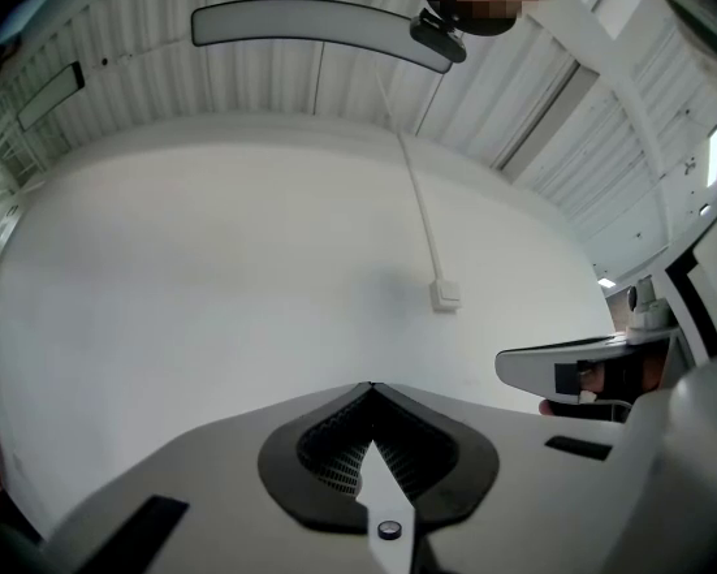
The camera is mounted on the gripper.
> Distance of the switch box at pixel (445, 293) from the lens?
54.2 cm.
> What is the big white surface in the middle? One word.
Wall
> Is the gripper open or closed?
Closed, tips touching
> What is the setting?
Indoors, under a ribbed white ceiling
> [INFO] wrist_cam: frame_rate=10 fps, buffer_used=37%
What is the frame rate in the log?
The frame rate is 10 fps.
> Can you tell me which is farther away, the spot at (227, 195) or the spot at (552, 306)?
The spot at (552, 306).
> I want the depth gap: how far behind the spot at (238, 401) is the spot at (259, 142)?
39.7 cm.
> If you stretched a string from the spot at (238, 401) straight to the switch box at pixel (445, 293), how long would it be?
59.6 cm.
